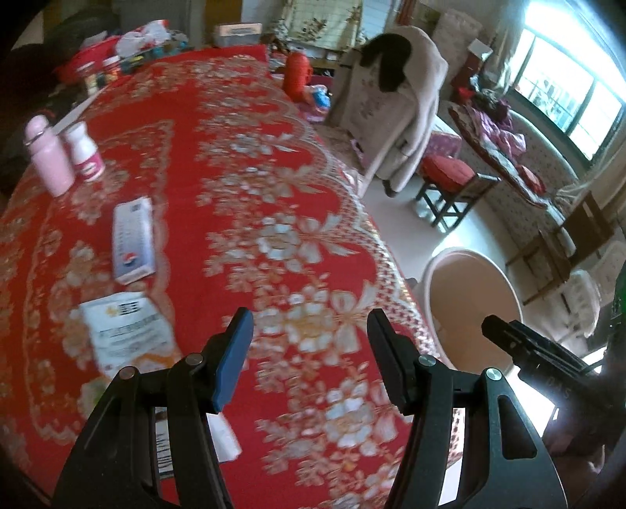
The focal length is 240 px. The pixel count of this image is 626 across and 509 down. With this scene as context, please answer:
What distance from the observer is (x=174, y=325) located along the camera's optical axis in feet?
0.670

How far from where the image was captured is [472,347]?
44.2 cm

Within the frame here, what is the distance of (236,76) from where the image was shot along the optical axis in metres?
0.545

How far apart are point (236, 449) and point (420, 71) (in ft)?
2.770

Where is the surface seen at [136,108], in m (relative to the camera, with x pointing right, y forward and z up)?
(-0.468, 0.430, 0.398)

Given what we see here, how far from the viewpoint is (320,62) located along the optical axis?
218.4cm

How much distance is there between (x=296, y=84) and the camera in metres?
1.032

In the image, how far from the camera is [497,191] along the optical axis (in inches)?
65.92

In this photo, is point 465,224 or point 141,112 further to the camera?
point 465,224

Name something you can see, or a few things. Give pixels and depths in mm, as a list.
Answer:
- bench (455, 176): 1186 mm

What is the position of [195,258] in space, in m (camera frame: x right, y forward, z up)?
(-0.126, 0.246, -0.003)

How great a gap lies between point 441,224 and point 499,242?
672 mm

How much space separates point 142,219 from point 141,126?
1.076 ft

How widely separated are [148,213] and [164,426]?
9.69 inches

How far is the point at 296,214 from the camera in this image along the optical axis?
0.301 metres

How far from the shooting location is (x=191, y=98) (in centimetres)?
46.2

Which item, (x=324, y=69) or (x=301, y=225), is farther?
(x=324, y=69)

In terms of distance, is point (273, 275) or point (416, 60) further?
point (416, 60)
